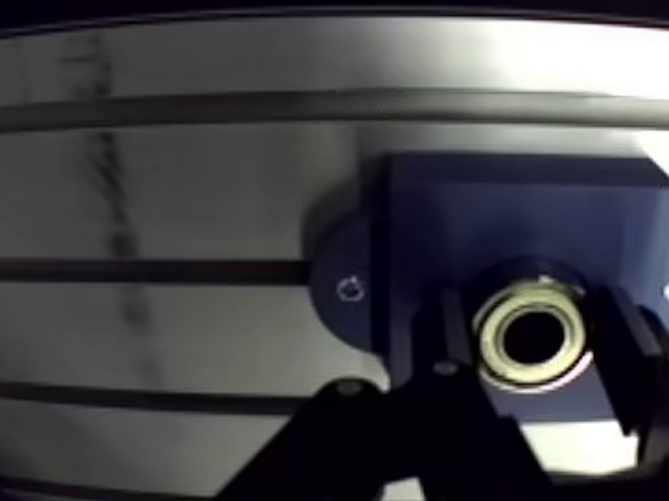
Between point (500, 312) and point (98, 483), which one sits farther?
point (98, 483)

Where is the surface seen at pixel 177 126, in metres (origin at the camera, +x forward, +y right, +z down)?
(0.192, -0.044, -0.034)

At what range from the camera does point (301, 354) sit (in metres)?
0.221

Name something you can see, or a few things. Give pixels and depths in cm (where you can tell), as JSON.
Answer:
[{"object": "blue flanged housing block", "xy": [526, 207], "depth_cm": 17.0}, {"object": "small metal ring bearing", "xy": [535, 332]}]

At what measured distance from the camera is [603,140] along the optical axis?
184 mm

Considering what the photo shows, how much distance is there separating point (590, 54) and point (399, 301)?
0.083 m

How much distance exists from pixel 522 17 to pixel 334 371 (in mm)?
121

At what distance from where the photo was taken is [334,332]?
20.5 centimetres

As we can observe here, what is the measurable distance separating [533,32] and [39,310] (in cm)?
17.6

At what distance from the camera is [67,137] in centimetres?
19.4

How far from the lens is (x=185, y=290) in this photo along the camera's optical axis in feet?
0.703

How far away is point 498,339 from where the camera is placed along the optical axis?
0.572 feet

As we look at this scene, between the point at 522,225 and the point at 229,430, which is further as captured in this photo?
the point at 229,430

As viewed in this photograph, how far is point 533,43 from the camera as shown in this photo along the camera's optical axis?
0.174m

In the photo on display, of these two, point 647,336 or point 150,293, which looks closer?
point 647,336

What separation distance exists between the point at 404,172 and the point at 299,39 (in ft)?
0.146

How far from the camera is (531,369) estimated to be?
0.575 ft

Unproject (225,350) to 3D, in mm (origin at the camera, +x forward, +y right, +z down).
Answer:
(223, -35, 32)
